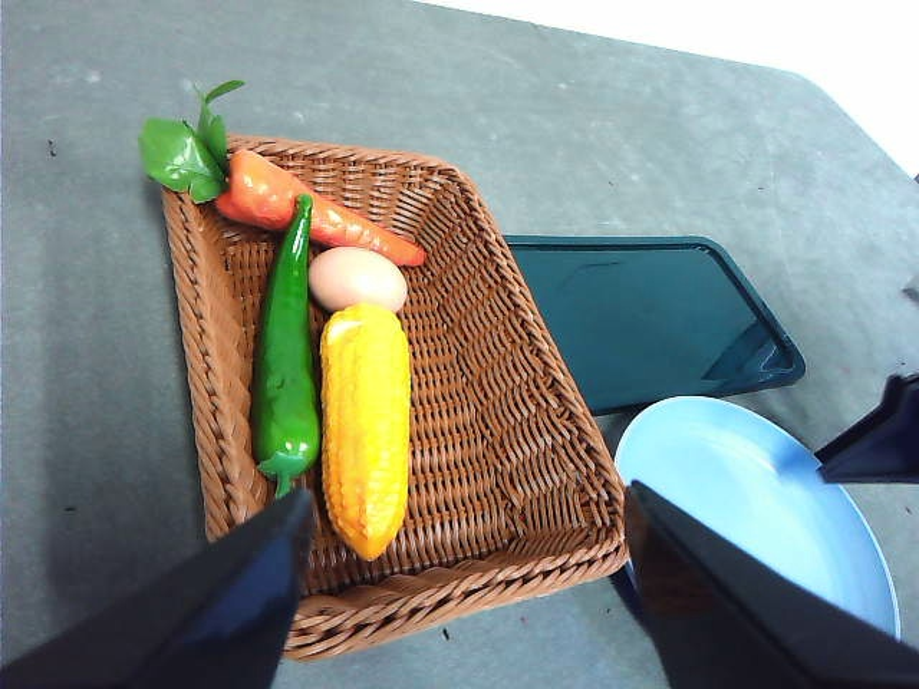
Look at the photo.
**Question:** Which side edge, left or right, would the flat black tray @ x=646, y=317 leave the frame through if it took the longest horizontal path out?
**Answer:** left

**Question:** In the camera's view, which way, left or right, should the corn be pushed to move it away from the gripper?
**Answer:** left

